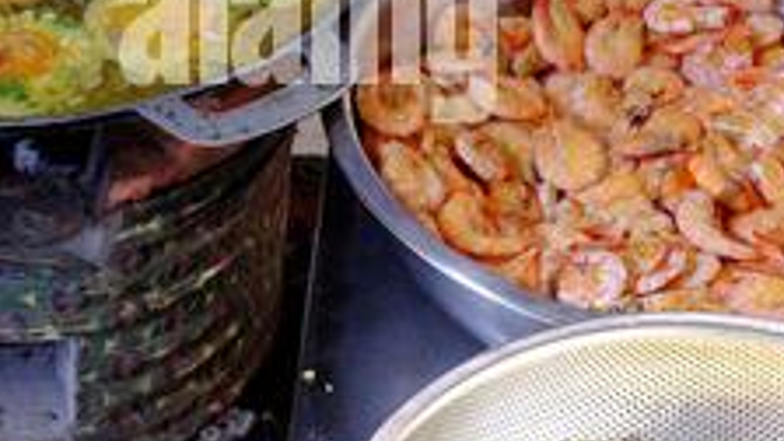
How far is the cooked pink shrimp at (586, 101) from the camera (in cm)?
242.0
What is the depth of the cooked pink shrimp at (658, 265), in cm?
216.0
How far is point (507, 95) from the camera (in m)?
2.40
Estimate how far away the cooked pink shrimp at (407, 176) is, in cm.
224.2
